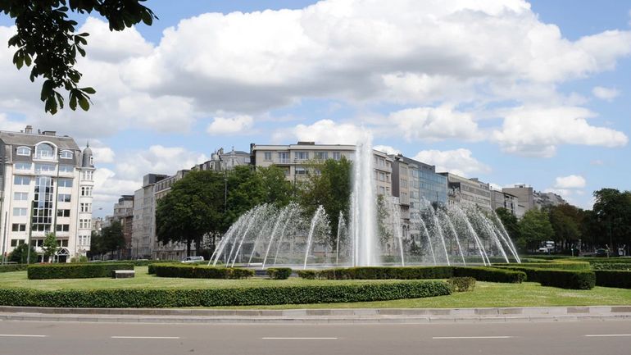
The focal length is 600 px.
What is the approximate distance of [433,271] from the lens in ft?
112

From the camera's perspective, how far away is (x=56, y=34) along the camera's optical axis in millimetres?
6609

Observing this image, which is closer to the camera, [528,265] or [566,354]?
[566,354]

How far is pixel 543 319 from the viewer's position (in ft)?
62.5

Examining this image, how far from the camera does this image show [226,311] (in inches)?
781

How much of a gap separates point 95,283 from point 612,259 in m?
49.6

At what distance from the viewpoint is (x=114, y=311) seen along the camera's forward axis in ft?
68.2

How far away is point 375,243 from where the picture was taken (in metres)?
42.9

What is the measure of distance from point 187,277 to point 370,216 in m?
13.2

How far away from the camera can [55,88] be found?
662 cm

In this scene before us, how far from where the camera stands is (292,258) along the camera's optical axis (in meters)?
69.2

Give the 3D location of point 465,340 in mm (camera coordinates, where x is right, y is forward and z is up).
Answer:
(3548, 14289, -3869)

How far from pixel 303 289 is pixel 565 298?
33.1 ft

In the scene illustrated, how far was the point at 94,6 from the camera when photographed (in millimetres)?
6148

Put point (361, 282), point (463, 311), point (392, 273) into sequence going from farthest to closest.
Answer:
point (392, 273) > point (361, 282) > point (463, 311)

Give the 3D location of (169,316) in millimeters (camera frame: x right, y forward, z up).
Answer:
(-4801, 19766, -4572)

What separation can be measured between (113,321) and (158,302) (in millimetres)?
1825

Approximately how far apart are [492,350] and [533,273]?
2054cm

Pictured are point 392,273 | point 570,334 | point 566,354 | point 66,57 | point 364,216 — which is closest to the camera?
point 66,57

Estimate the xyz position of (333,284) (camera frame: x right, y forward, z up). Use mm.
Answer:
(700, 23922, -4231)

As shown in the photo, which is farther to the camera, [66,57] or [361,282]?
[361,282]

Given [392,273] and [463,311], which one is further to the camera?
[392,273]

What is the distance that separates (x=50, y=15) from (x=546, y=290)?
2458 centimetres
